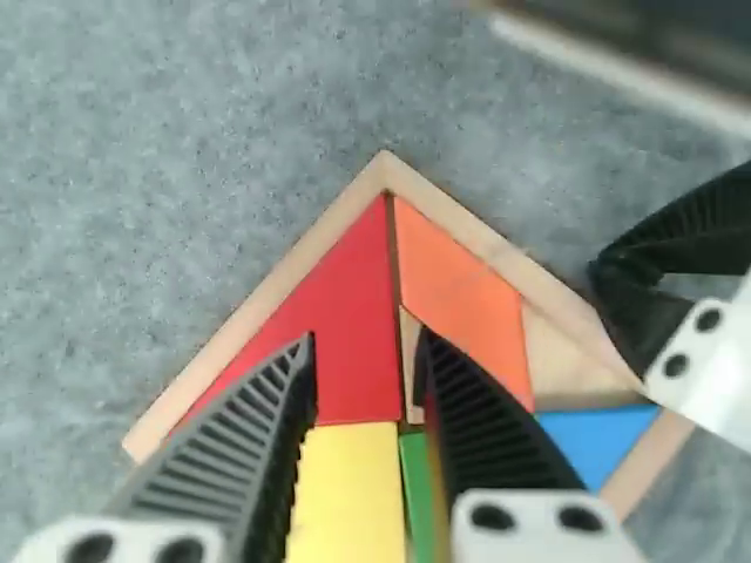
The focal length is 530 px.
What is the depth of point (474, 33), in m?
0.185
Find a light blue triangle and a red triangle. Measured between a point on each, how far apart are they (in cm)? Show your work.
Light blue triangle: pixel (595, 439), depth ≈ 14.9 cm
Red triangle: pixel (343, 302), depth ≈ 16.2 cm
Difference across the image ≈ 8.1 cm
Depth difference = 16.2 − 14.9 = 1.3 cm
Distance = √(difference across the image² + depth difference²) = √(8.1² + 1.3²) = 8.2 cm
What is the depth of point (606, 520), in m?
0.073
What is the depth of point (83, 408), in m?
0.172
